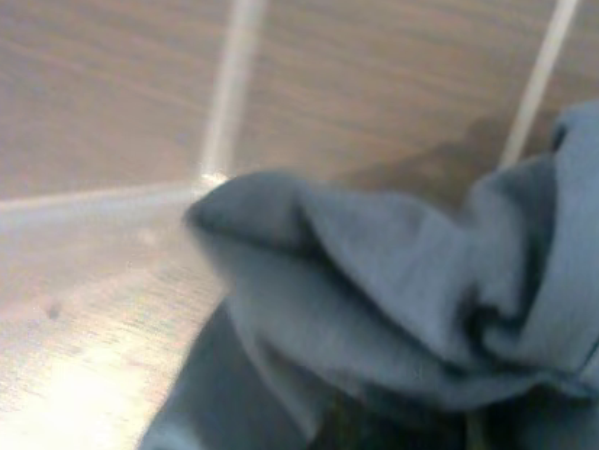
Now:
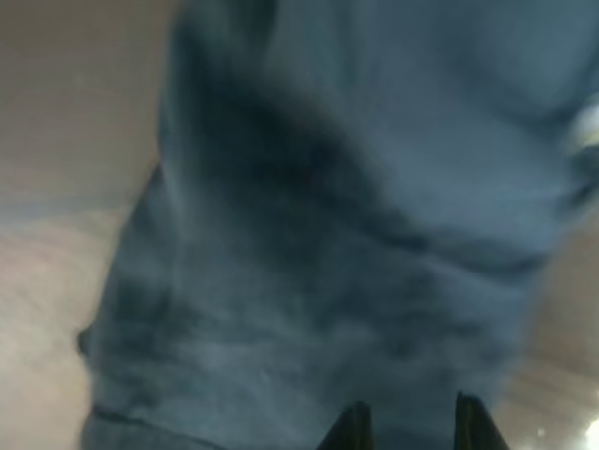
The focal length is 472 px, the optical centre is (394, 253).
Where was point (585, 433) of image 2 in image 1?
out of view
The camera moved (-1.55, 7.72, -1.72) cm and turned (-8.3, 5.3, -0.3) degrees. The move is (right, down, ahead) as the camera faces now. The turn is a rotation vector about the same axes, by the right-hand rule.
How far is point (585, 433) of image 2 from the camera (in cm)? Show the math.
In image 1: out of view, so can't triangulate
Estimated depth ≈ 18.5 cm
